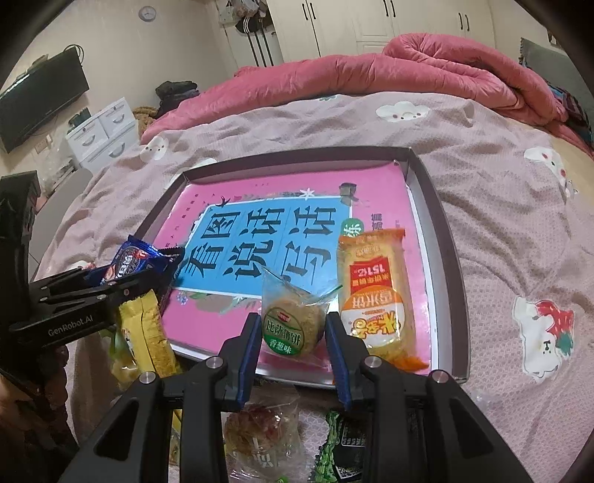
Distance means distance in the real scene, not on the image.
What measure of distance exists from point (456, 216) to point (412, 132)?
0.467 ft

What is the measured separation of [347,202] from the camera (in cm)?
20.8

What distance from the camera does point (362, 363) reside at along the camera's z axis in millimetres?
75

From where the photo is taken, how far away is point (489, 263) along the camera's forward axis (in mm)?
134

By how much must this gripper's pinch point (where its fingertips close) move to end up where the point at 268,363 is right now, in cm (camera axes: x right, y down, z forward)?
(-1.7, 2.7, 0.0)

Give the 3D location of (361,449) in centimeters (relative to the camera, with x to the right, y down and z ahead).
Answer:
(3.2, 9.0, 7.7)

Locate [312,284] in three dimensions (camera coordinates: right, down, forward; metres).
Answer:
(0.013, 0.017, 0.164)

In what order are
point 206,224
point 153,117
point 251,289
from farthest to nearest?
point 153,117 → point 206,224 → point 251,289

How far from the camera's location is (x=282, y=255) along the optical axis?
0.610ft

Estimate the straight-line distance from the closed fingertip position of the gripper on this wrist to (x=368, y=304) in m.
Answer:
0.04

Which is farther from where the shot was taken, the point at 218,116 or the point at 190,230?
the point at 218,116

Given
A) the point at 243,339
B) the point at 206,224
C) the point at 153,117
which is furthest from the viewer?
the point at 153,117

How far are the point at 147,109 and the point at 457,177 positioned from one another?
6.376ft

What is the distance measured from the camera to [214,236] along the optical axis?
0.22m

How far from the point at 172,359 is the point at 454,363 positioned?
16.1 cm

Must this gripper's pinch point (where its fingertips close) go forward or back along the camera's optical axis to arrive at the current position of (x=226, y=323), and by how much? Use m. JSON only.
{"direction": "forward", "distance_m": 0.029}

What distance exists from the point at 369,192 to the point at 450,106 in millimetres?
282

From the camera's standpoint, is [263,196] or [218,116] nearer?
[263,196]

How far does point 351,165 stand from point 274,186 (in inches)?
3.58

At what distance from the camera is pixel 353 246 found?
0.15m

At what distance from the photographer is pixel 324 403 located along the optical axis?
114 mm

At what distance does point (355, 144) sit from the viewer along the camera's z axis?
0.833ft

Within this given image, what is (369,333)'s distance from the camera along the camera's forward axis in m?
0.11

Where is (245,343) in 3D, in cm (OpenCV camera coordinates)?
(-2.1, 3.5, 9.1)

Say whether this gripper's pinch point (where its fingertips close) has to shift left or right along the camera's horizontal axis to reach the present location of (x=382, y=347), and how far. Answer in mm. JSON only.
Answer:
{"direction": "right", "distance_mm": 42}

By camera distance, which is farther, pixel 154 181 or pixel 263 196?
pixel 154 181

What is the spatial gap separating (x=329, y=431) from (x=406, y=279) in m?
0.10
